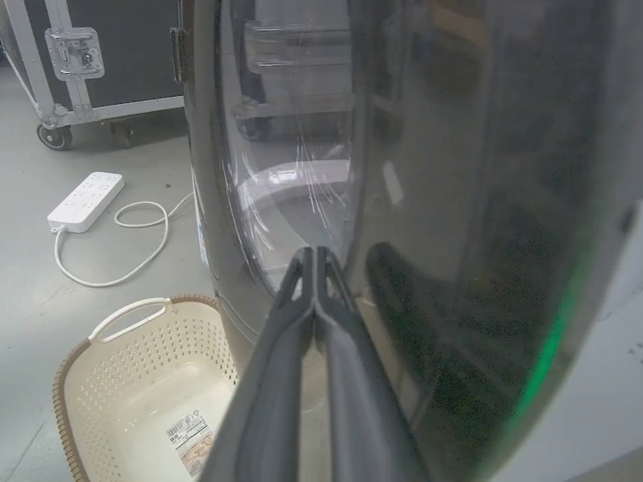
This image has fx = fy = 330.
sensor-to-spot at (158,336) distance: 507 mm
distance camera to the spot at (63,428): 341 mm
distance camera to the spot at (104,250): 742 mm
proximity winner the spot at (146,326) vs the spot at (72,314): The spot at (146,326)
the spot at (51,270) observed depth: 675 mm
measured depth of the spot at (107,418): 462 mm
